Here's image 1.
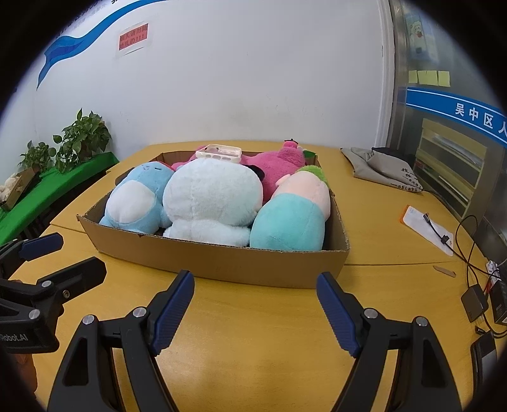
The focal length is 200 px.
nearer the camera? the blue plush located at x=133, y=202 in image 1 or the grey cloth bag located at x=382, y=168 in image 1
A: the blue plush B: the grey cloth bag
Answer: A: the blue plush
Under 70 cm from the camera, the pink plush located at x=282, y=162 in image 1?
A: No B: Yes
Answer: B: Yes
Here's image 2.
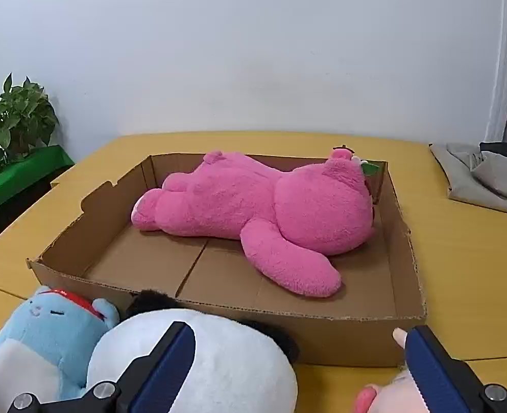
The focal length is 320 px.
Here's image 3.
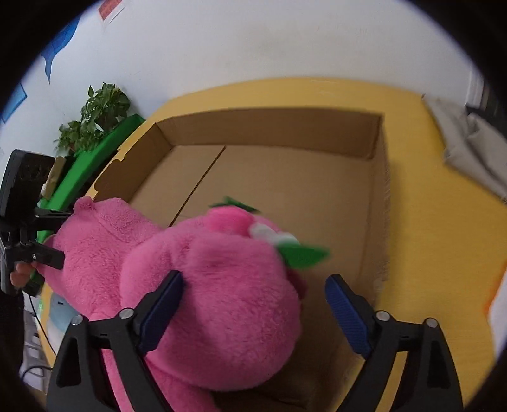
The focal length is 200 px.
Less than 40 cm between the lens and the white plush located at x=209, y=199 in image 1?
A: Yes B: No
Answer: A: Yes
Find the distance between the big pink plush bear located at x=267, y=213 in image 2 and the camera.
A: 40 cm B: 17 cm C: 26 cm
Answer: A: 40 cm
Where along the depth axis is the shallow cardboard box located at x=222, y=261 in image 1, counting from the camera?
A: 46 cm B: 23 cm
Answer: B: 23 cm
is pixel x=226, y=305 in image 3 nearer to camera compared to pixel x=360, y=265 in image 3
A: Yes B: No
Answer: A: Yes
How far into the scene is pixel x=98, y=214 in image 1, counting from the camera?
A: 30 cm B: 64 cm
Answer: A: 30 cm
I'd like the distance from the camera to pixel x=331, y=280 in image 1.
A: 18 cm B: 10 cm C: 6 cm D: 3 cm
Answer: B: 10 cm
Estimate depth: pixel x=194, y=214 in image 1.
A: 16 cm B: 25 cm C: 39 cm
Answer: B: 25 cm
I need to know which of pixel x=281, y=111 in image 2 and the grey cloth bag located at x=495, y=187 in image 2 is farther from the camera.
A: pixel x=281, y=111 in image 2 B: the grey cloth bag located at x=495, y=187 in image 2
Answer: A: pixel x=281, y=111 in image 2
